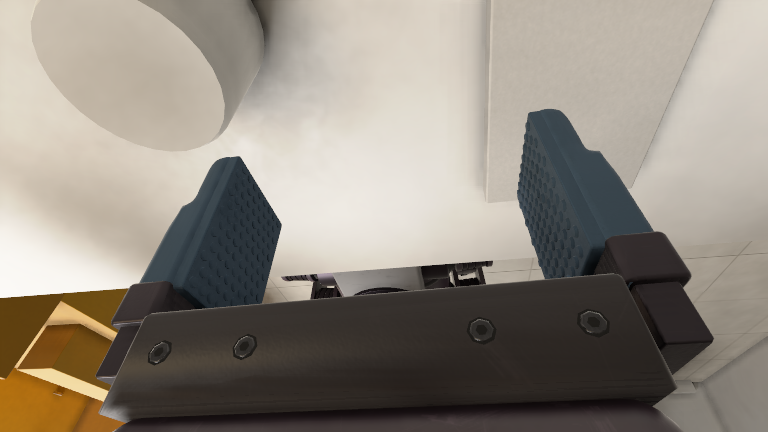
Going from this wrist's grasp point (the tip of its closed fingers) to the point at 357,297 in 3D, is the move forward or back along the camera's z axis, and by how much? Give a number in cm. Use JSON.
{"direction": "back", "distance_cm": 6.1}

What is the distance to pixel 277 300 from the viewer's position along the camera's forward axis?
2.111 meters

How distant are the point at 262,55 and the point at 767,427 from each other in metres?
3.566

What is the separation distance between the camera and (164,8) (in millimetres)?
188

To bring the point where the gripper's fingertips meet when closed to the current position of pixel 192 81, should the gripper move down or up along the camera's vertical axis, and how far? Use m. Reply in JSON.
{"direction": "up", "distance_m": 0.066}

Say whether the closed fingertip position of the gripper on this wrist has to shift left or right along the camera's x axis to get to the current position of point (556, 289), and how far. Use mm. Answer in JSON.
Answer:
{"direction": "right", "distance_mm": 30}

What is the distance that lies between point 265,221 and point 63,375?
4.343ft

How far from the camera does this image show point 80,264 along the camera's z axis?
1.759ft

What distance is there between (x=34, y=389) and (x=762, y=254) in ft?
10.459

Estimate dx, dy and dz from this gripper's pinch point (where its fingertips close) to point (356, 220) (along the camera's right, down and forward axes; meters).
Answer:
(-0.034, 0.020, 0.307)

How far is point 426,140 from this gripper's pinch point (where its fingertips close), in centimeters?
22.6

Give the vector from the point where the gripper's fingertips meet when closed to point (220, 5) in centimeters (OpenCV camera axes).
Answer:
(-10.3, -11.8, 9.4)

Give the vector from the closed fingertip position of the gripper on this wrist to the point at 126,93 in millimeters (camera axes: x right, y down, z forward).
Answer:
(-161, -62, 92)

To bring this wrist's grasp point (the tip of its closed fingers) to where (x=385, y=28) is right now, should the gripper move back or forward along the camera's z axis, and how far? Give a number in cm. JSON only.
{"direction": "forward", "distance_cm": 13.9}

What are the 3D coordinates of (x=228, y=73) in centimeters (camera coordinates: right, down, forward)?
(-9.6, -8.8, 22.0)

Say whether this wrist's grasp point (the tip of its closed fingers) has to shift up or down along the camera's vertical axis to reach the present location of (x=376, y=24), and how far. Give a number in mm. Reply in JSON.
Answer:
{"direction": "up", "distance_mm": 129}

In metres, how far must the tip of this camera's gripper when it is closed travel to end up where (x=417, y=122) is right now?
0.215

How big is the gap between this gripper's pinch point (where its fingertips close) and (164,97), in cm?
17.7

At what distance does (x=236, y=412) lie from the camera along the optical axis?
6.2 cm

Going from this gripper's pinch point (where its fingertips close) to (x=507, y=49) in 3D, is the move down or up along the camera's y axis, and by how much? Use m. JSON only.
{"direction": "up", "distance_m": 0.105}
